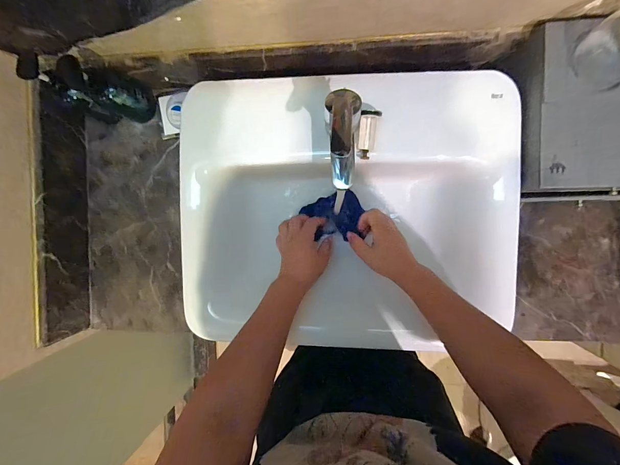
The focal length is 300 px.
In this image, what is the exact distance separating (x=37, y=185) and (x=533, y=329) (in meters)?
0.938

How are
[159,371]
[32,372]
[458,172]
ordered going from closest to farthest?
[458,172]
[32,372]
[159,371]

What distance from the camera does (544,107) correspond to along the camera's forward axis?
41.1 cm

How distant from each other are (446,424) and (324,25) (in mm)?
675

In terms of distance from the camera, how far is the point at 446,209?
1.676 ft

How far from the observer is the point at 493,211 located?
1.526 ft

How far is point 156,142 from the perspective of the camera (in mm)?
597

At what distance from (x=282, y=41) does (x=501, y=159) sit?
38.5cm

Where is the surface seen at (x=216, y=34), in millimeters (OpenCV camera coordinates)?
(-142, -301, 445)

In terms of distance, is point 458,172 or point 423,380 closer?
point 458,172

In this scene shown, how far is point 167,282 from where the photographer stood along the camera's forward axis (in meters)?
0.611

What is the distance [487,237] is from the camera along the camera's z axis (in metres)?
0.474

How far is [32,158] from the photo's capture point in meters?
0.509

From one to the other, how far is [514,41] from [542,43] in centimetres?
5.2

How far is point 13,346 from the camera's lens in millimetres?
499

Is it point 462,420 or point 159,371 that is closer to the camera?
point 462,420

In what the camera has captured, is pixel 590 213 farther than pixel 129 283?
No

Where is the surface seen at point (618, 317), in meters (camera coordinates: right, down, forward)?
(0.553, 0.153, 0.536)

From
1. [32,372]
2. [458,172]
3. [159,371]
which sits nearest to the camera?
[458,172]

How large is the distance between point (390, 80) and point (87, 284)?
71.2 cm

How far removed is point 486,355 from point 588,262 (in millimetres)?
341

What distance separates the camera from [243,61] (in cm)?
49.2

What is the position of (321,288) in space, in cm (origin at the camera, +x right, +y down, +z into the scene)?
(2.2, 10.8, 57.1)
